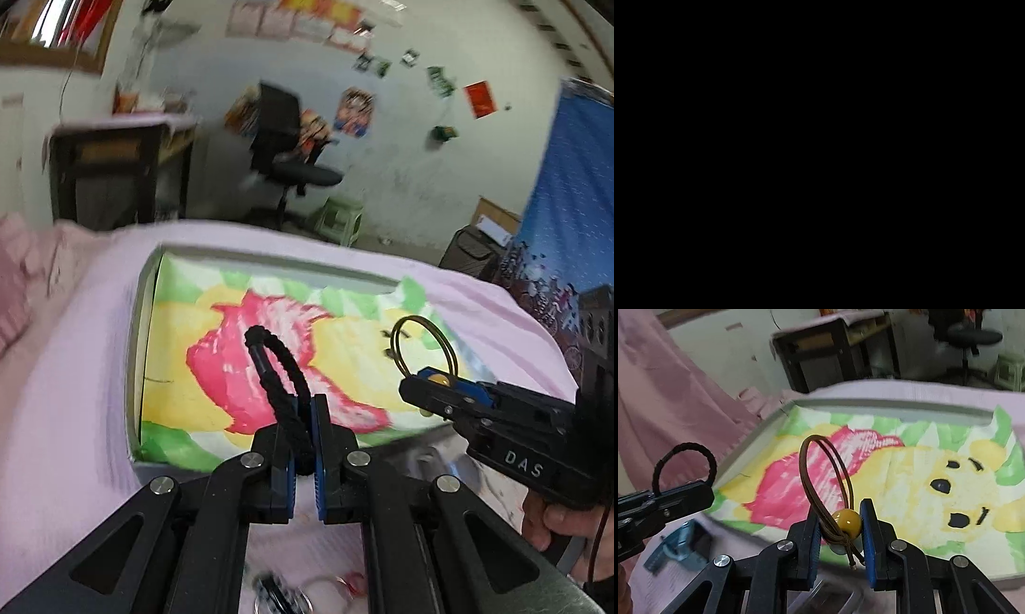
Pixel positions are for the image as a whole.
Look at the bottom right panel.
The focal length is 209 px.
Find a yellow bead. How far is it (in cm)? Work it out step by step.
Location: (850, 520)
Edge pixels: (839, 528), (859, 516)
Span in the image = √((859 - 839)² + (528 - 516)²) = 23 px
Real span ≈ 1.2 cm
Depth = focal length · real span / span in the image = 209 · 1.2 / 23 = 10.9 cm
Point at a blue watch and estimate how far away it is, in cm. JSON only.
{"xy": [681, 546], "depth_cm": 14.0}
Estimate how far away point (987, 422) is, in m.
0.25
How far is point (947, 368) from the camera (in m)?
1.64
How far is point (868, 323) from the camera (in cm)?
114.4
